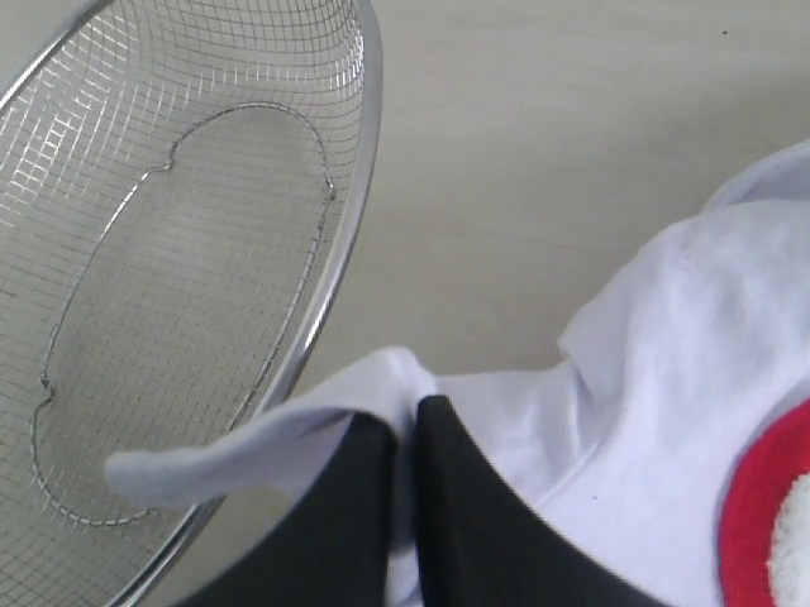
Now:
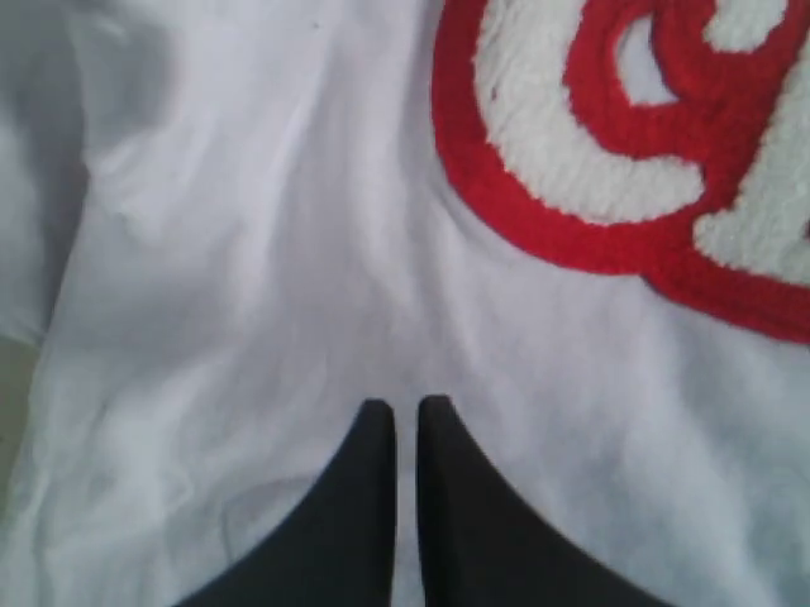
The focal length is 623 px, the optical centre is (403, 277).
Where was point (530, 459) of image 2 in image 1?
out of view
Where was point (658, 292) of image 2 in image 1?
out of view
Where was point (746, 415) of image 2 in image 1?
out of view
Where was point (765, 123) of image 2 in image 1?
out of view
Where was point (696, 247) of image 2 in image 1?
out of view
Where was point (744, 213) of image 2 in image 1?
out of view
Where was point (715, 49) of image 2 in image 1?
out of view
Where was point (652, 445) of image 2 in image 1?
out of view
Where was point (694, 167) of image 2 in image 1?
out of view
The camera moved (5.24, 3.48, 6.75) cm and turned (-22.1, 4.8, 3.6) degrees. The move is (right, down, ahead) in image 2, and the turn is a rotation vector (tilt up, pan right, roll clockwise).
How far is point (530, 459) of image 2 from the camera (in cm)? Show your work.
Same point in image 1: out of view, so can't triangulate
Depth by eye ~ 14.0 cm
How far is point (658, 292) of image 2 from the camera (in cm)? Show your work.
Same point in image 1: out of view, so can't triangulate
Depth by eye ~ 13.5 cm
